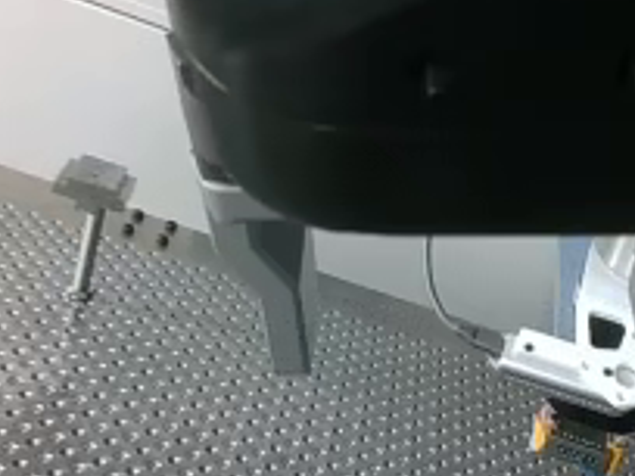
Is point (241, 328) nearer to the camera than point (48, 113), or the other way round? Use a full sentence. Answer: Point (48, 113) and point (241, 328) differ in depth, and the closer of them is point (241, 328).
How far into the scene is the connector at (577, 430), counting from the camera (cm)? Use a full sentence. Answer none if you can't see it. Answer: The connector at (577, 430) appears at a camera distance of 64.0 cm.
